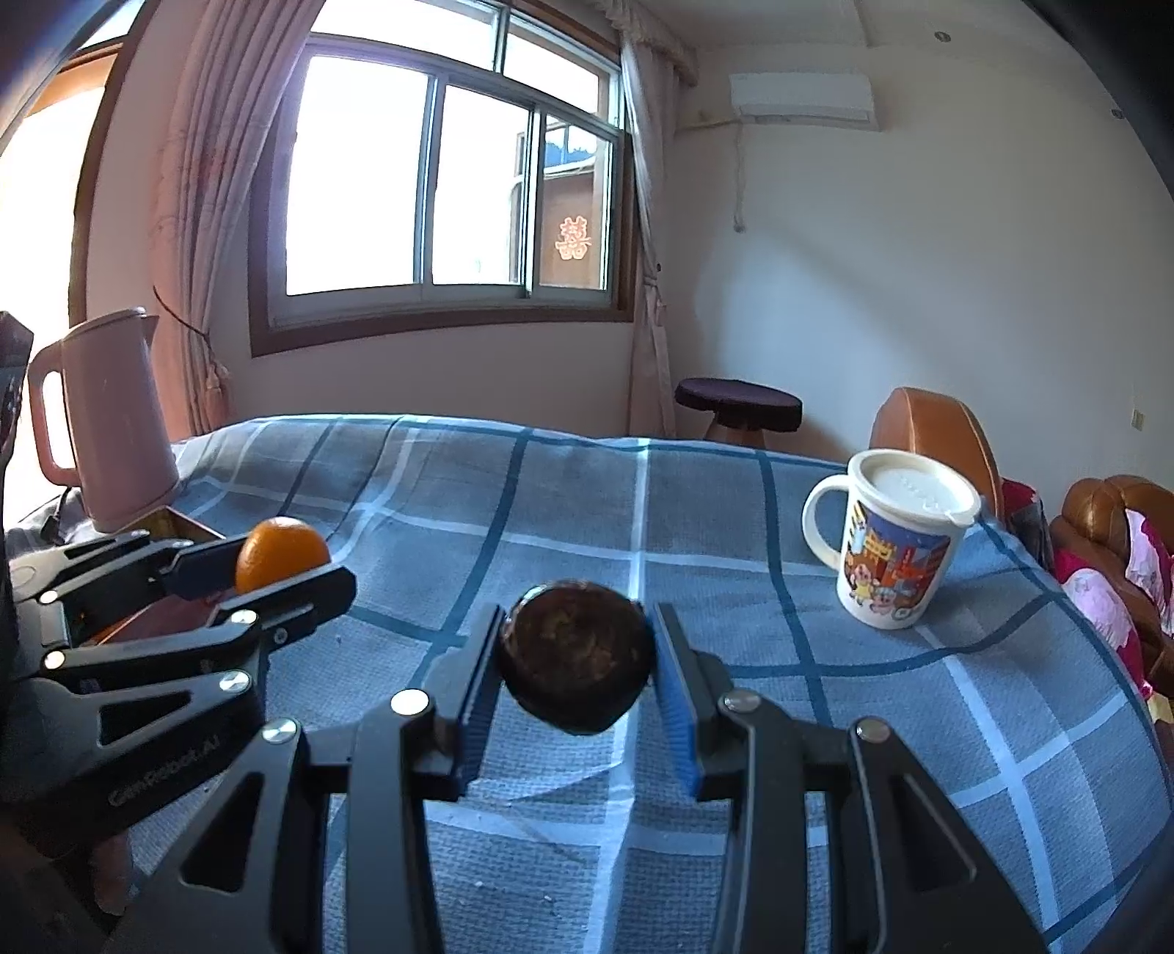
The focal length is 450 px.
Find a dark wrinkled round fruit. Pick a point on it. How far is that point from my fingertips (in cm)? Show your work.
Where the fingertips would meet: at (576, 626), depth ≈ 12.9 cm
Dark wrinkled round fruit: at (577, 647), depth ≈ 10.2 cm
Ahead = object depth - fingertip depth = 10.2 - 12.9 = -2.7 cm
Right of the fingertips ≈ 0.0 cm
Down from the fingertips ≈ -0.2 cm
Total distance = sqrt(ahead^2 + right^2 + down^2) = sqrt((-2.7)^2 + 0.0^2 + (-0.2)^2) = 2.7 cm
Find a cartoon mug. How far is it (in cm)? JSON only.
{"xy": [910, 508], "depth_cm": 20.1}
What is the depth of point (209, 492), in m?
0.362
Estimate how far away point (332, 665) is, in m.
0.203
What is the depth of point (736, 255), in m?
2.076
